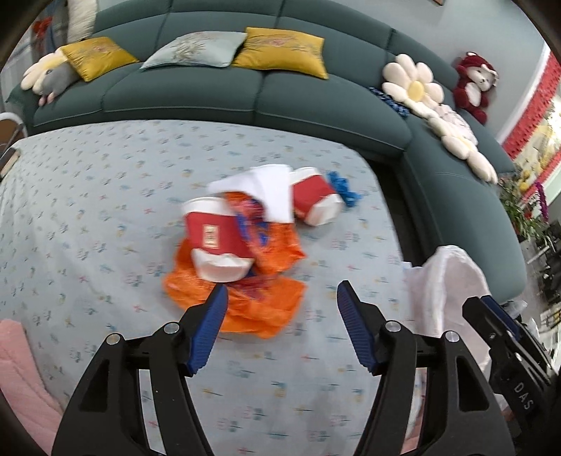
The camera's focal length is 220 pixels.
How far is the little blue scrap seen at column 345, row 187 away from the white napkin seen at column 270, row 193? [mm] 154
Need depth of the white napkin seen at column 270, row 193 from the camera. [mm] 255
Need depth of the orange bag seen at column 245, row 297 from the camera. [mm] 210
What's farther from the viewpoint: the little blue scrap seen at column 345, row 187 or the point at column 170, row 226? little blue scrap seen at column 345, row 187
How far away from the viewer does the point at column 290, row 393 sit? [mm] 179
